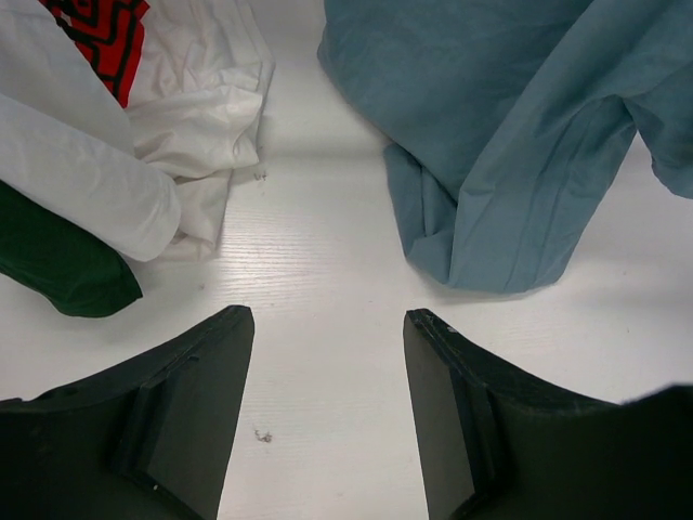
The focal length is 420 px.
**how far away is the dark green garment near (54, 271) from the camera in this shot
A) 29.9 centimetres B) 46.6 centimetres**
A) 29.9 centimetres

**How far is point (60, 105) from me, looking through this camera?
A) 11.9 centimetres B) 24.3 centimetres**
B) 24.3 centimetres

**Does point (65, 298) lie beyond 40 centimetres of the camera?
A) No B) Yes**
A) No

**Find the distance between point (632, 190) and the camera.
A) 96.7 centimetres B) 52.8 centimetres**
B) 52.8 centimetres

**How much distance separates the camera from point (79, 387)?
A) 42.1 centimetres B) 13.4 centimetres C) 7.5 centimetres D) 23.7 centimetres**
C) 7.5 centimetres

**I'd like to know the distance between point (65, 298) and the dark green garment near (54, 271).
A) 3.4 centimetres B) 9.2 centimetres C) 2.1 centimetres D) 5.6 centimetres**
A) 3.4 centimetres

